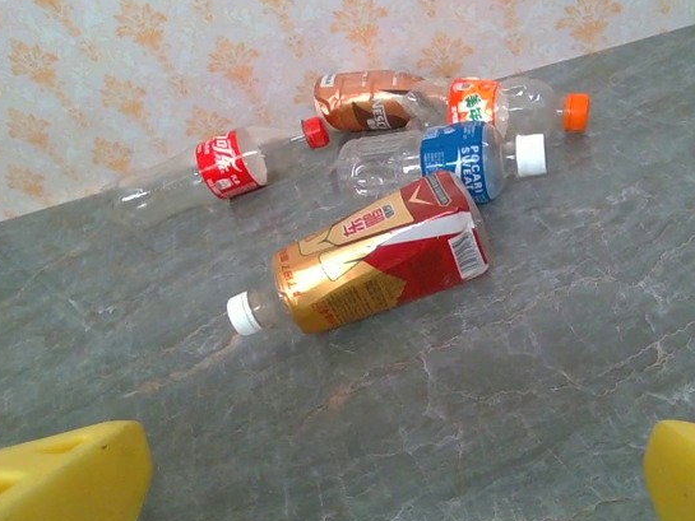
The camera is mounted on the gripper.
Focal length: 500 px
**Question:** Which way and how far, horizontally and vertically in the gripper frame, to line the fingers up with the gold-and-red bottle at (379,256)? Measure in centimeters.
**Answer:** It's 1.1 centimetres left and 6.7 centimetres down.

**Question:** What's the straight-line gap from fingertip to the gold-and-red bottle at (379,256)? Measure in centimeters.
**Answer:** Close to 22.9 centimetres.

